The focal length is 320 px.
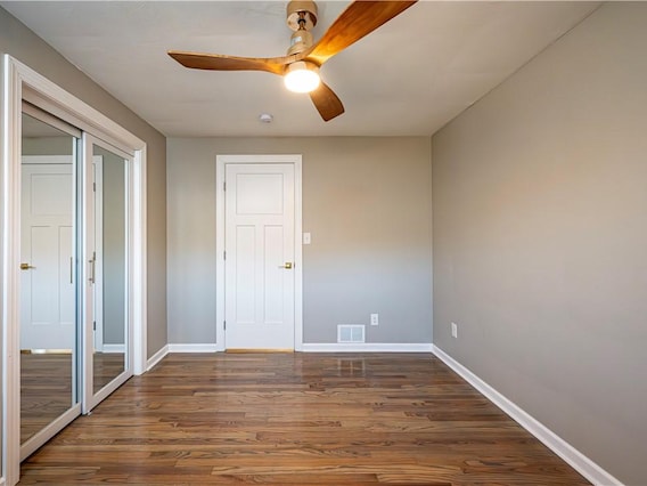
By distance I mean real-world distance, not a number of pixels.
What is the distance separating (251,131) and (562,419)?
3.30 meters

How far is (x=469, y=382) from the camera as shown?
2.74 meters

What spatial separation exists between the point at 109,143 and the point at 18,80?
0.92 meters

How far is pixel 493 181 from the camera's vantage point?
241 centimetres

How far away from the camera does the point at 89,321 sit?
7.37ft

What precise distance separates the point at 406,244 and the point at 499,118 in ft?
5.08

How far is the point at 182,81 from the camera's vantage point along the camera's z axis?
7.26 feet

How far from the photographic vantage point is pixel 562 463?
175 cm

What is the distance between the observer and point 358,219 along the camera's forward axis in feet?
11.5

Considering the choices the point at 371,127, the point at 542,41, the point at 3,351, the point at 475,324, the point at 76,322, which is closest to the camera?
the point at 3,351

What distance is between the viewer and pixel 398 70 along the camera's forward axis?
6.96ft

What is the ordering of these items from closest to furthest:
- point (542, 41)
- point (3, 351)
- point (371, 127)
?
point (3, 351)
point (542, 41)
point (371, 127)

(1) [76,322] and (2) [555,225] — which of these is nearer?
(2) [555,225]

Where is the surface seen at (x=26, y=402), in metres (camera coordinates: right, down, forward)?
(-1.67, 0.89, 1.78)

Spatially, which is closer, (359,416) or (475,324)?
(359,416)

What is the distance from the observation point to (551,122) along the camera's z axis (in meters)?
1.84

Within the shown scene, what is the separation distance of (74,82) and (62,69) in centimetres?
11

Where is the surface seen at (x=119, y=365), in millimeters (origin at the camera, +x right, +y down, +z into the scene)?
(-1715, 1026, 2664)

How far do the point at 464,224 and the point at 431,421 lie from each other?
5.31ft

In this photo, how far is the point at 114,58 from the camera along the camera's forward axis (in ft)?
6.37

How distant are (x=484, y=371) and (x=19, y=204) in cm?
318

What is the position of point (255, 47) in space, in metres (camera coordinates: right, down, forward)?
(-0.39, -1.12, 1.84)

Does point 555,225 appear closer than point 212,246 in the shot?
Yes
